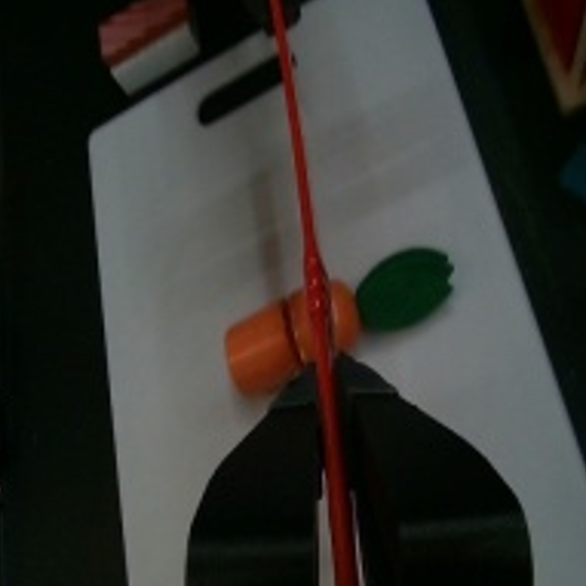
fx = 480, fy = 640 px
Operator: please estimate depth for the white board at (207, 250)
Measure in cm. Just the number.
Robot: 36.3
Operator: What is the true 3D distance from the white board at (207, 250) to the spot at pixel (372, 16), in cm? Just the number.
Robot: 18.0
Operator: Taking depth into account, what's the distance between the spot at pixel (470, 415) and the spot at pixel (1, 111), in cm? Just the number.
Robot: 47.5
